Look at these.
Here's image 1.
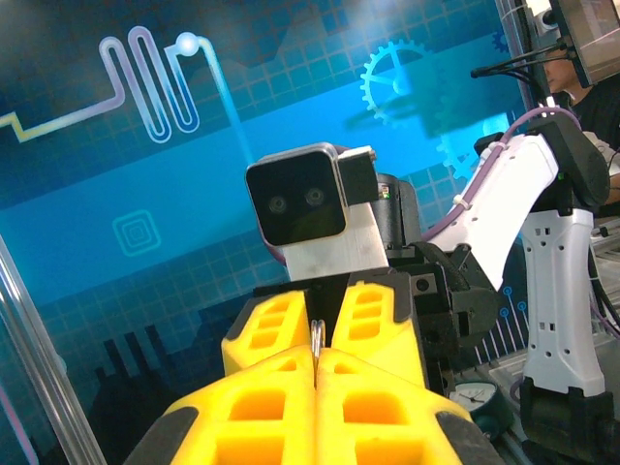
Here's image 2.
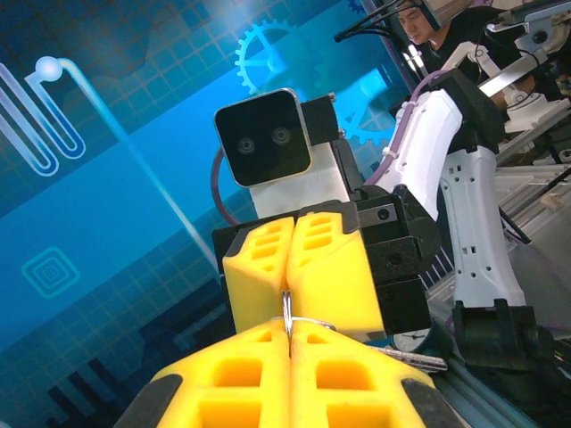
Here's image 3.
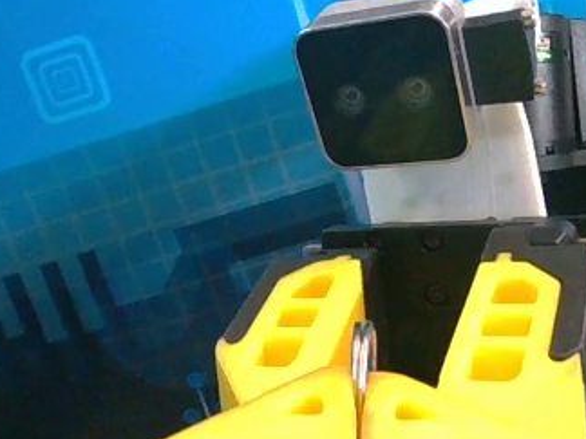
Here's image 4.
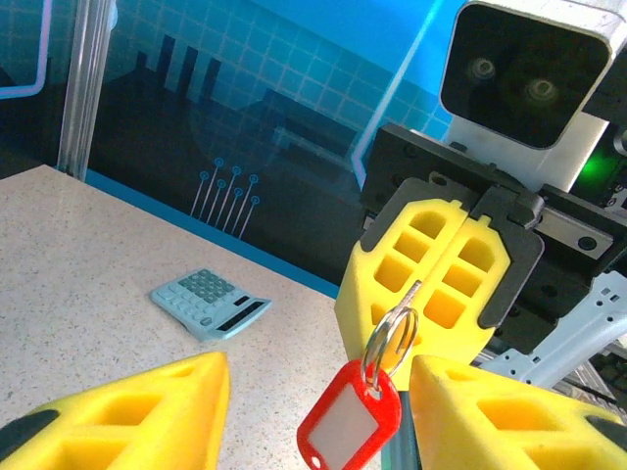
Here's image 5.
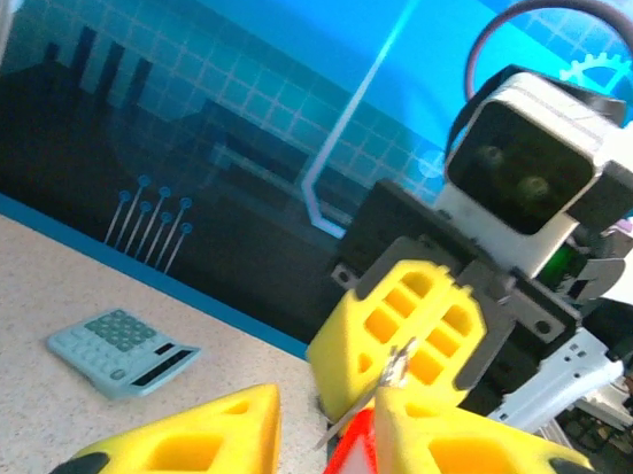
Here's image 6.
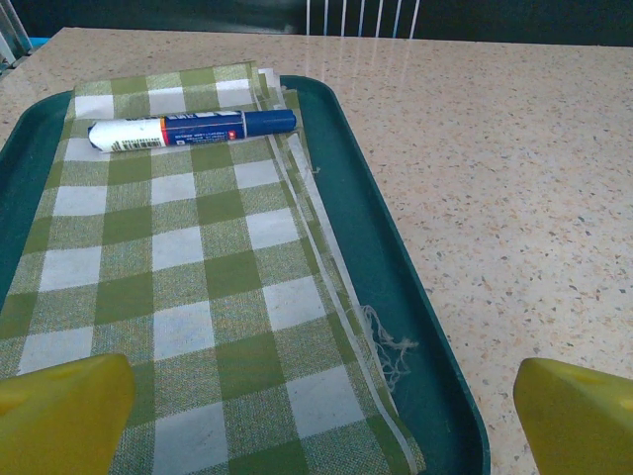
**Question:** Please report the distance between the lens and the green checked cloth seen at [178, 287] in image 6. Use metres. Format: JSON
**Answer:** {"estimate_m": 0.182}

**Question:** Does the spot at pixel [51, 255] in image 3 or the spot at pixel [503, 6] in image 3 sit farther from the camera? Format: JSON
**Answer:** {"estimate": "spot at pixel [51, 255] in image 3"}

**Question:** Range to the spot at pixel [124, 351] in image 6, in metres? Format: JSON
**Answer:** {"estimate_m": 0.160}

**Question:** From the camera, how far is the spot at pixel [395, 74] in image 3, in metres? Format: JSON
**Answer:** {"estimate_m": 0.178}

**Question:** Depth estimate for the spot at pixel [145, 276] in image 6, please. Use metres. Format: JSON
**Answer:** {"estimate_m": 0.186}

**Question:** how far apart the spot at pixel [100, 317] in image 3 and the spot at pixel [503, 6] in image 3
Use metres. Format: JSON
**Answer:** {"estimate_m": 0.681}

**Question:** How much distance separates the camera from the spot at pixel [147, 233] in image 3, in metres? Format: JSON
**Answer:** {"estimate_m": 0.745}

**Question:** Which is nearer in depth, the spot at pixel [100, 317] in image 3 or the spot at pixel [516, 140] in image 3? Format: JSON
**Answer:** {"estimate": "spot at pixel [516, 140] in image 3"}

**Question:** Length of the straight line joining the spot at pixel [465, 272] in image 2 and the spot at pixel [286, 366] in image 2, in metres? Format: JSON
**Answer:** {"estimate_m": 0.413}

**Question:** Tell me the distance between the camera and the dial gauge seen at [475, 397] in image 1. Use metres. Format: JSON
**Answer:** {"estimate_m": 0.586}

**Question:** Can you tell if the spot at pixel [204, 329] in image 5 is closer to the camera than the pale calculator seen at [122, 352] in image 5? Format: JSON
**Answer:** {"estimate": false}

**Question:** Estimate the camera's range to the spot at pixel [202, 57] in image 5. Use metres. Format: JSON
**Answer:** {"estimate_m": 0.646}

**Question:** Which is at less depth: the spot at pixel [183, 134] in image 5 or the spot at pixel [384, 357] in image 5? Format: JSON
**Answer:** {"estimate": "spot at pixel [384, 357] in image 5"}

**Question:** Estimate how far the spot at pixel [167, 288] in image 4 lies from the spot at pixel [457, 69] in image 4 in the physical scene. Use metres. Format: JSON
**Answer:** {"estimate_m": 0.533}

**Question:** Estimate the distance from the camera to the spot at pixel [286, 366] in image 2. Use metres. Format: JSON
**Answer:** {"estimate_m": 0.067}

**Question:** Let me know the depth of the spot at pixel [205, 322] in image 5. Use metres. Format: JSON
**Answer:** {"estimate_m": 0.696}

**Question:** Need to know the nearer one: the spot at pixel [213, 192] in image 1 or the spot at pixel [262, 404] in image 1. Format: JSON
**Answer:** {"estimate": "spot at pixel [262, 404] in image 1"}

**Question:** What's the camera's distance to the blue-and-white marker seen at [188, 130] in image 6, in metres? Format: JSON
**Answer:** {"estimate_m": 0.245}

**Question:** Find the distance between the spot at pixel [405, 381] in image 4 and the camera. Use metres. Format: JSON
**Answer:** {"estimate_m": 0.110}

